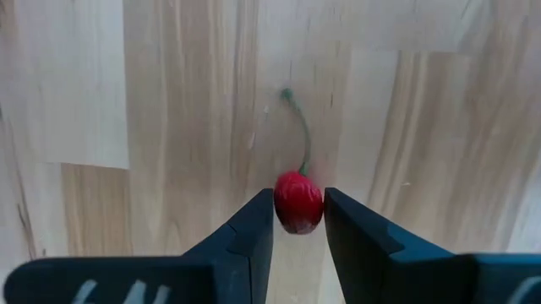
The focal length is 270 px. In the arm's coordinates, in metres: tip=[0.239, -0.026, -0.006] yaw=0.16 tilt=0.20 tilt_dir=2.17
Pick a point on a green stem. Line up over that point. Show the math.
Green stem: pixel (307, 146)
Spot straight below the gripper: (300, 199)
Gap right in the picture ~ 0.003 m
Gap up in the picture ~ 0.020 m
Picture right, in the arm's axes = (cos(yaw), sin(yaw)) = (cos(0.16), sin(0.16)) = (0.987, 0.159)
Picture up, in the arm's axes = (-sin(yaw), cos(yaw)) = (-0.159, 0.987)
Move = gap right * picture right + gap up * picture up = 0.003 * (0.987, 0.159) + 0.020 * (-0.159, 0.987) = (0.000, 0.020) m
New position = tip + move = (0.239, -0.026) + (0.000, 0.020) = (0.239, -0.006) m
Distance to move = sqrt(0.000**2 + 0.020**2) = 0.02000 m
Already lined up (within 0.02 m)? 0.02000 >= 0.02, so no
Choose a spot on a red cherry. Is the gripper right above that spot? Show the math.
Red cherry: pixel (297, 203)
Spot straight below the gripper: (300, 199)
Gap right in the picture ~ -0.001 m
Gap up in the picture ~ 0.001 m
Picture right, in the arm's axes = (cos(yaw), sin(yaw)) = (cos(0.16), sin(0.16)) = (0.987, 0.159)
Picture up, in the arm's axes = (-sin(yaw), cos(yaw)) = (-0.159, 0.987)
Move = gap right * picture right + gap up * picture up = -0.001 * (0.987, 0.159) + 0.001 * (-0.159, 0.987) = (-0.001, 0.001) m
New position = tip + move = (0.239, -0.026) + (-0.001, 0.001) = (0.238, -0.025) m
Distance to move = sqrt((-0.001)**2 + 0.001**2) = 0.001 m
Lined up (within 0.02 m)? 0.001 < 0.02, so yes
